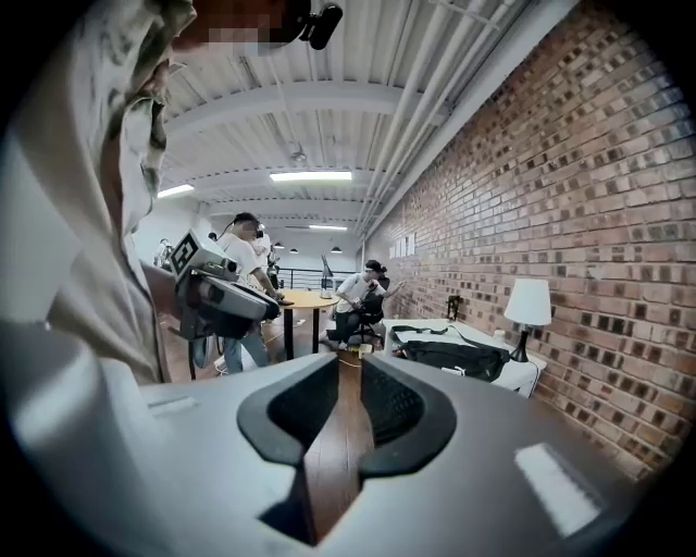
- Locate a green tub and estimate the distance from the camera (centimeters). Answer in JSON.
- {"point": null, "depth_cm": null}
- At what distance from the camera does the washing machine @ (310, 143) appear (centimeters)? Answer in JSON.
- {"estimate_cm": null}
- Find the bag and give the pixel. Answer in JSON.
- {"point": [452, 355]}
